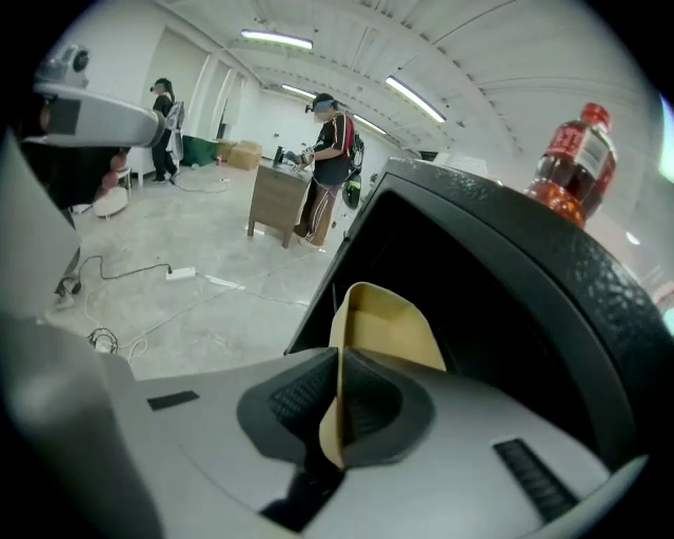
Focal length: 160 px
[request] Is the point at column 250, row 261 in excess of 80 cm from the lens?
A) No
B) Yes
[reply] B
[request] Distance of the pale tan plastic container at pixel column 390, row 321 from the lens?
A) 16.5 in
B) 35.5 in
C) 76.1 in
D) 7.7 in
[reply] D
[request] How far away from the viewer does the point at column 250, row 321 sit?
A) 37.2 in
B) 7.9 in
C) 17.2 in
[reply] A
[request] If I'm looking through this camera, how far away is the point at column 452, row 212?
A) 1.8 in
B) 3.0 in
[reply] B
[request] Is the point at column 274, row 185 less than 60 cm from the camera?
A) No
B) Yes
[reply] A
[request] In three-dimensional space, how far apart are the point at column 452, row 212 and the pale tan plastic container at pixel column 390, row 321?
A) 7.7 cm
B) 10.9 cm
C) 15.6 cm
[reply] C
